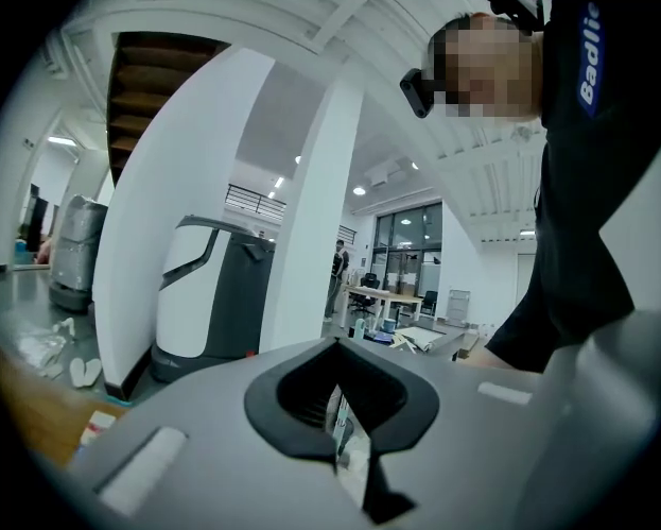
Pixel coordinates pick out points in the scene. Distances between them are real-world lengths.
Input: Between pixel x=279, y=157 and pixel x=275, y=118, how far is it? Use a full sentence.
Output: A straight line from pixel x=275, y=118 to pixel x=279, y=157 would be 1.71 metres long.
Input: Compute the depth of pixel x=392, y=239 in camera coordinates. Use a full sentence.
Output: From where the picture was taken, pixel x=392, y=239 is about 6.66 metres away.
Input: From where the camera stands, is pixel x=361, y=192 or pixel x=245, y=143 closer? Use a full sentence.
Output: When pixel x=361, y=192 and pixel x=245, y=143 are compared by distance to the camera, the closer is pixel x=245, y=143.
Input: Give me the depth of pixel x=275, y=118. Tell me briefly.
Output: The picture puts pixel x=275, y=118 at a depth of 3.30 metres.
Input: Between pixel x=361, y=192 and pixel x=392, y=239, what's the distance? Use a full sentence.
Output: The vector from pixel x=361, y=192 to pixel x=392, y=239 has a length of 2.49 metres.
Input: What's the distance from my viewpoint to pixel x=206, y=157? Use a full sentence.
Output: The distance from the camera to pixel x=206, y=157 comes out to 1.20 metres.
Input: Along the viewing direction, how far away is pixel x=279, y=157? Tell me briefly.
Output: The z-distance from the camera to pixel x=279, y=157 is 4.98 metres.
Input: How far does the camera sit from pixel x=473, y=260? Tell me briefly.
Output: The picture puts pixel x=473, y=260 at a depth of 3.82 metres.
